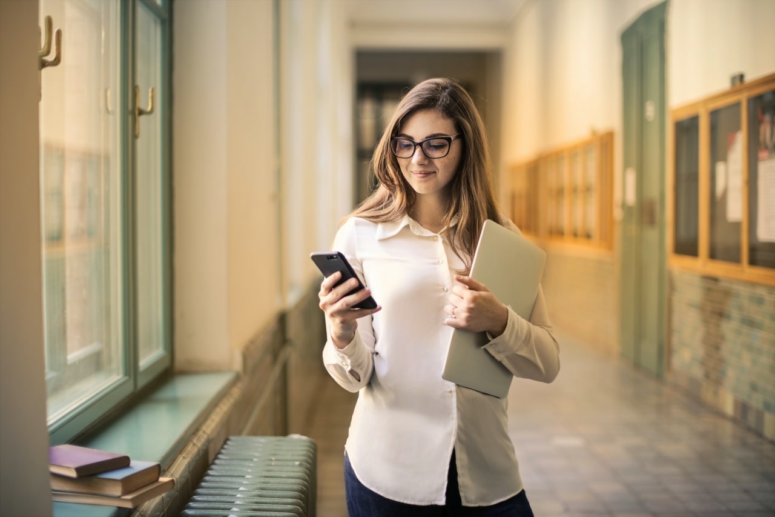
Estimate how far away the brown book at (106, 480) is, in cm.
133.9
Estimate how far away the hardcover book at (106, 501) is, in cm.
134.1
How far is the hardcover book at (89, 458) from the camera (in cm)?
136.5
